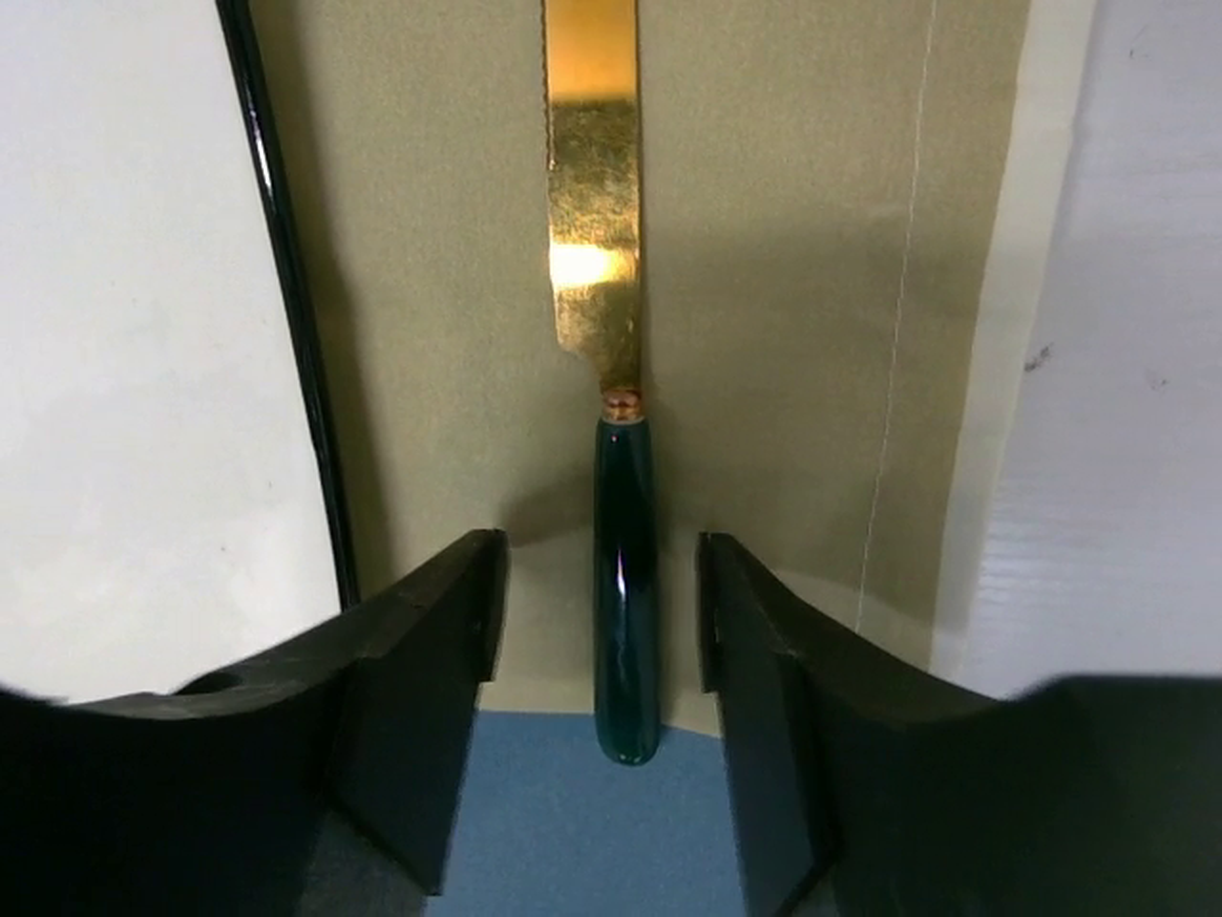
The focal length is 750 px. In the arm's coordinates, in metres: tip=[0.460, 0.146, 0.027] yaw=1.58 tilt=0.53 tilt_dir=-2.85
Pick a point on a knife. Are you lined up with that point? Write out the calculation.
Knife: pixel (611, 411)
Going straight down, the gripper lands at: (598, 549)
Error right in the picture ≈ 0.003 m
Error up in the picture ≈ 0.030 m
Picture right, in the arm's axes = (cos(yaw), sin(yaw)) = (cos(1.58), sin(1.58)) = (-0.009, 1.000)
Picture up, in the arm's axes = (-sin(yaw), cos(yaw)) = (-1.000, -0.009)
Move = error right × picture right + error up × picture up = 0.003 × (-0.009, 1.000) + 0.030 × (-1.000, -0.009) = (-0.030, 0.003) m
Goal = tip + move = (0.460, 0.146) + (-0.030, 0.003) = (0.430, 0.149) m
Distance to move = √((-0.030)² + 0.003²) = 0.030 m
Lined up (within 0.02 m)? 0.030 ≥ 0.02, so no
